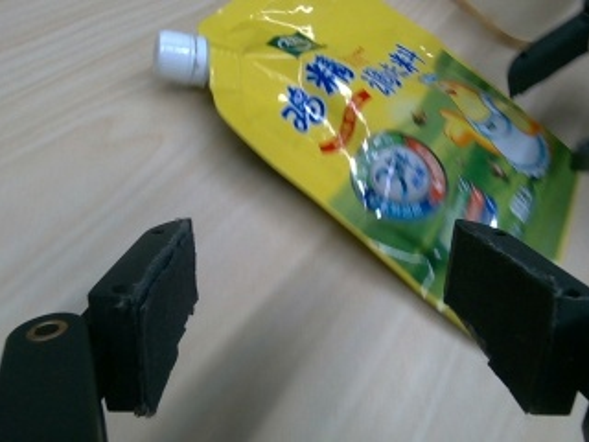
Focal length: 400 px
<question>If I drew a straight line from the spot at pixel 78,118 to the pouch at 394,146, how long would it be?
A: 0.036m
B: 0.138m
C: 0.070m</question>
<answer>B</answer>
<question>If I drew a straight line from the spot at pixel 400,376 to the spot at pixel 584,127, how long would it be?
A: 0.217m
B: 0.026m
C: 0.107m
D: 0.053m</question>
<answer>A</answer>
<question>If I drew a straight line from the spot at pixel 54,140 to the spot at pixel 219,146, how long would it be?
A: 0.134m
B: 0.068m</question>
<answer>B</answer>
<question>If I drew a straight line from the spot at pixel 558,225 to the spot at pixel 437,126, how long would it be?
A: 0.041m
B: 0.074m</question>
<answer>B</answer>
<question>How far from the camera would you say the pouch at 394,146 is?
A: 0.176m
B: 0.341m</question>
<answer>A</answer>
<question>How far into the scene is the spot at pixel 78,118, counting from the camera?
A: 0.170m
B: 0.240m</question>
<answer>A</answer>
